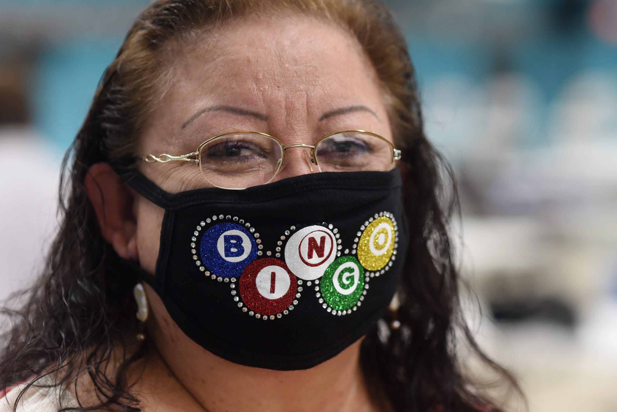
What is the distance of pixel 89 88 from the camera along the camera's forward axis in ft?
20.4

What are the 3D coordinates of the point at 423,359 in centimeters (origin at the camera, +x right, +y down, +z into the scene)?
(25, 34, 144)

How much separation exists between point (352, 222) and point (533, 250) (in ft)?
14.0

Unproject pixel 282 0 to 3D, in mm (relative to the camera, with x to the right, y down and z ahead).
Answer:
(-46, -361, 1184)

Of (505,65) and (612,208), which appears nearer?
(612,208)

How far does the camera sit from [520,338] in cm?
438

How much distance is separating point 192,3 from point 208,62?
0.44 feet

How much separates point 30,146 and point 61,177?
152 centimetres

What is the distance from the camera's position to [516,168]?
22.1ft

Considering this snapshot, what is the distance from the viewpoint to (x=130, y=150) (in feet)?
3.98

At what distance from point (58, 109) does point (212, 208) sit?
18.3 feet

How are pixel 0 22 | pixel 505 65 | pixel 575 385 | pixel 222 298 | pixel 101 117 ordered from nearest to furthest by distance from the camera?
1. pixel 222 298
2. pixel 101 117
3. pixel 575 385
4. pixel 0 22
5. pixel 505 65

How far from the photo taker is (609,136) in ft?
26.0

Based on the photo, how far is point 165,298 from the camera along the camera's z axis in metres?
1.11

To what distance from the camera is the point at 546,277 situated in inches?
191

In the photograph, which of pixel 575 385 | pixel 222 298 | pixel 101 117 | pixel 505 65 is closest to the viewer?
pixel 222 298

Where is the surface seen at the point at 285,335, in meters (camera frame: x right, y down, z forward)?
(-0.04, 0.21, 1.08)

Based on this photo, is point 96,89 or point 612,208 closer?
point 96,89

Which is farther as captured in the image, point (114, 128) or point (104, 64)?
point (104, 64)

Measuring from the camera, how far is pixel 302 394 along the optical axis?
3.79 feet

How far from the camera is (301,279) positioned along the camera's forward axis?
3.54 ft

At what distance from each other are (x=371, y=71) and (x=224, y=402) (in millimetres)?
662

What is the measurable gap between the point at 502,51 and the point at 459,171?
9.58ft
